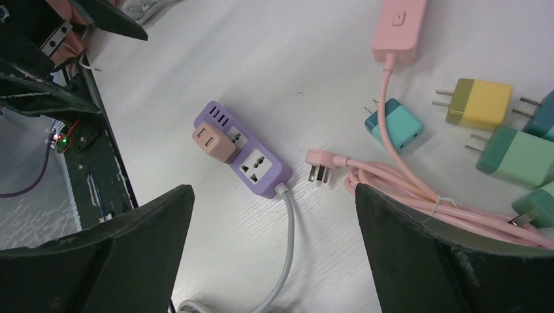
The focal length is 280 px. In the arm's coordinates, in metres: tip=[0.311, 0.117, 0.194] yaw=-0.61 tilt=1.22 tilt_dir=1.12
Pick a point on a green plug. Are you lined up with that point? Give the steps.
Green plug: at (534, 207)
Going straight down, the gripper lands at: (340, 218)
Gap right in the image ≈ 0.159 m
Gap up in the image ≈ 0.000 m
Image right, in the arm's axes = (cos(yaw), sin(yaw)) = (cos(-0.61), sin(-0.61)) = (0.820, -0.573)
Image up, in the arm's axes = (-sin(yaw), cos(yaw)) = (0.573, 0.820)
Move = gap right × image right + gap up × image up = 0.159 × (0.820, -0.573) + 0.000 × (0.573, 0.820) = (0.130, -0.091) m
Target = tip + move = (0.311, 0.117) + (0.130, -0.091) = (0.441, 0.026) m
Distance to move = √(0.130² + (-0.091)²) = 0.159 m
Lined up (within 0.02 m)? 0.159 ≥ 0.02, so no
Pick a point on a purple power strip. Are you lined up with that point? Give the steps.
Purple power strip: at (262, 182)
Going straight down, the gripper lands at: (340, 218)
Gap right in the image ≈ -0.083 m
Gap up in the image ≈ 0.042 m
Image right, in the arm's axes = (cos(yaw), sin(yaw)) = (cos(-0.61), sin(-0.61)) = (0.820, -0.573)
Image up, in the arm's axes = (-sin(yaw), cos(yaw)) = (0.573, 0.820)
Move = gap right × image right + gap up × image up = -0.083 × (0.820, -0.573) + 0.042 × (0.573, 0.820) = (-0.044, 0.082) m
Target = tip + move = (0.311, 0.117) + (-0.044, 0.082) = (0.267, 0.199) m
Distance to move = √((-0.044)² + 0.082²) = 0.093 m
Lined up (within 0.02 m)? 0.093 ≥ 0.02, so no
